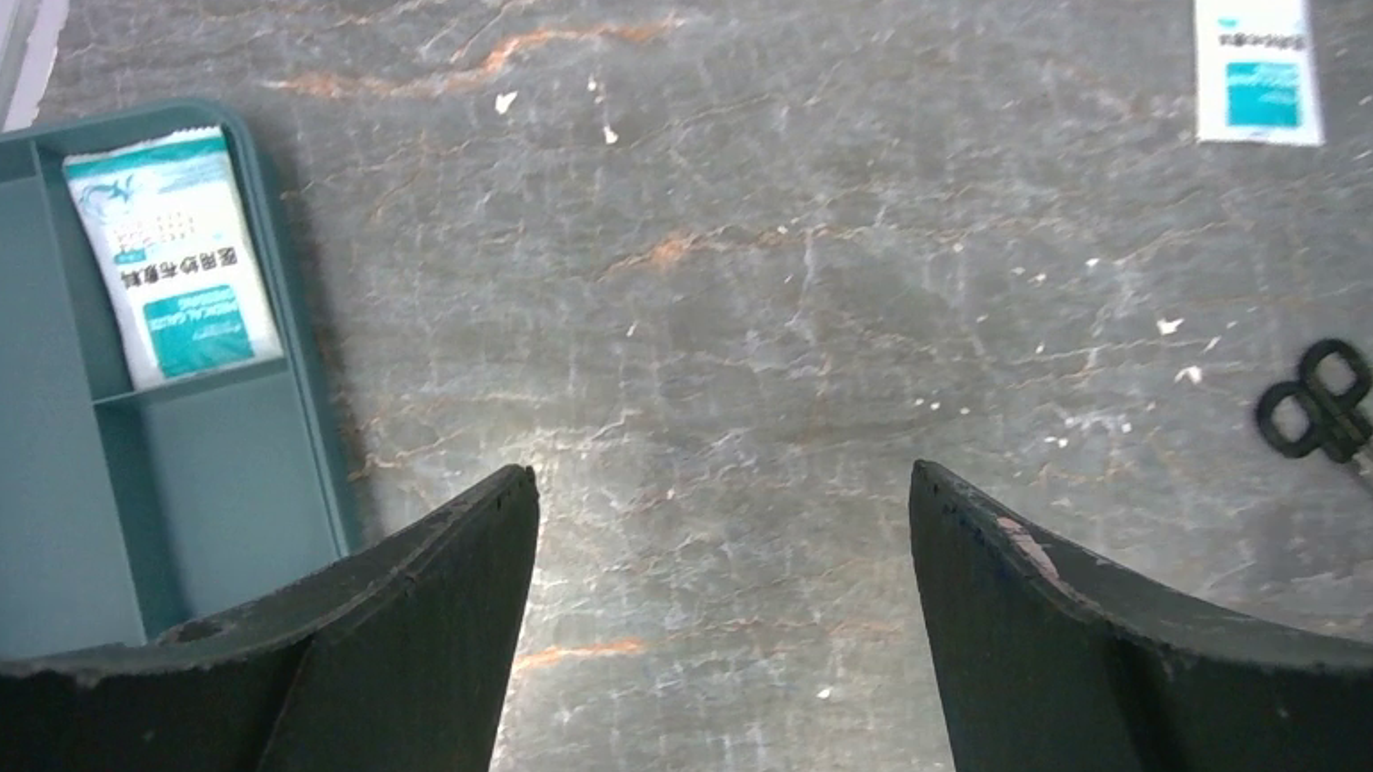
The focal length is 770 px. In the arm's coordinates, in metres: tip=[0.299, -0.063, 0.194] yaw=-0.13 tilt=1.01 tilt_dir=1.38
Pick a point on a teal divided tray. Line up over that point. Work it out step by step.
Teal divided tray: at (159, 498)
Going straight down, the gripper lands at: (683, 482)
Offset right in the image ≈ -0.210 m
Offset up in the image ≈ -0.004 m
Image right, in the arm's axes = (cos(yaw), sin(yaw)) = (cos(-0.13), sin(-0.13)) = (0.992, -0.130)
Image up, in the arm's axes = (-sin(yaw), cos(yaw)) = (0.130, 0.992)
Move = offset right × image right + offset up × image up = -0.210 × (0.992, -0.130) + (-0.004) × (0.130, 0.992) = (-0.209, 0.023) m
New position = tip + move = (0.299, -0.063) + (-0.209, 0.023) = (0.090, -0.040) m
Distance to move = √((-0.209)² + 0.023²) = 0.210 m
Already lined up (within 0.02 m)? 0.210 ≥ 0.02, so no
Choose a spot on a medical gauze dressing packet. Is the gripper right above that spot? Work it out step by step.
Medical gauze dressing packet: at (154, 188)
Going straight down, the gripper lands at: (683, 482)
Offset right in the image ≈ -0.213 m
Offset up in the image ≈ 0.119 m
Image right, in the arm's axes = (cos(yaw), sin(yaw)) = (cos(-0.13), sin(-0.13)) = (0.992, -0.130)
Image up, in the arm's axes = (-sin(yaw), cos(yaw)) = (0.130, 0.992)
Move = offset right × image right + offset up × image up = -0.213 × (0.992, -0.130) + 0.119 × (0.130, 0.992) = (-0.196, 0.146) m
New position = tip + move = (0.299, -0.063) + (-0.196, 0.146) = (0.103, 0.083) m
Distance to move = √((-0.196)² + 0.146²) = 0.244 m
Lined up (within 0.02 m)? 0.244 ≥ 0.02, so no
